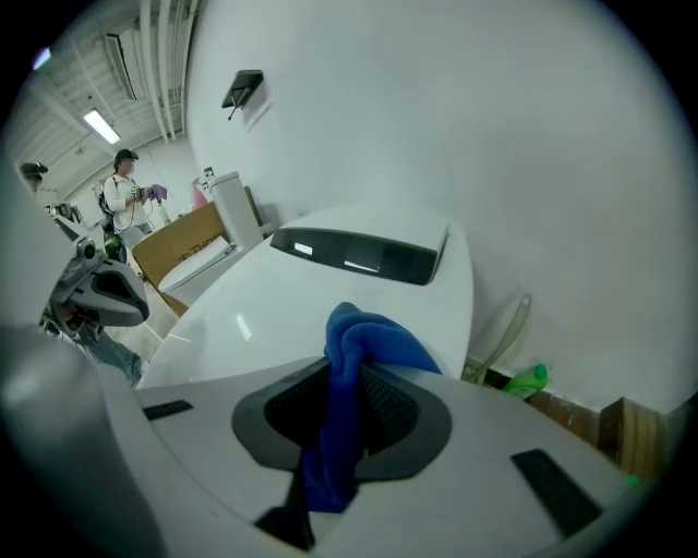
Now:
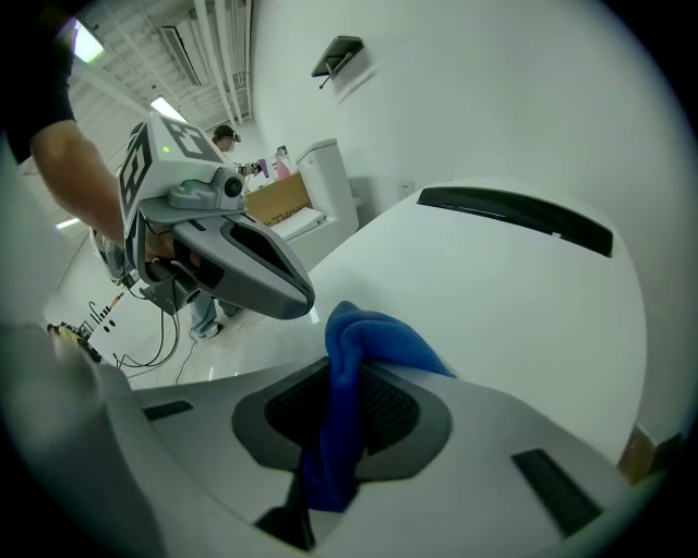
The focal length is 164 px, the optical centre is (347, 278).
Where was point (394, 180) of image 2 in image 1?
[294, 207]
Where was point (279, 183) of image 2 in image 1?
[196, 212]
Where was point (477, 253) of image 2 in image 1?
[272, 299]
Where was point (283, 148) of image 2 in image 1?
[209, 170]
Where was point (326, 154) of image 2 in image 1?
[228, 187]
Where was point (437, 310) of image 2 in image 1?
[227, 351]
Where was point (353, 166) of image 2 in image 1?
[262, 193]
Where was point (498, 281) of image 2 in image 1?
[271, 327]
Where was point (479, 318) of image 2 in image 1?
[245, 359]
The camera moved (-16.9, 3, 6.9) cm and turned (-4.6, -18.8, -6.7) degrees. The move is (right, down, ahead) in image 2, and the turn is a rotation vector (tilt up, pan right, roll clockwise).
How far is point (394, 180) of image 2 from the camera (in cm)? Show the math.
In image 1: (294, 207)
Lens distortion: too large to triangulate
Depth ≈ 61.7 cm
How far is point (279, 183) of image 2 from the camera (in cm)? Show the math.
In image 1: (196, 212)
Lens distortion: too large to triangulate
Depth ≈ 87.2 cm
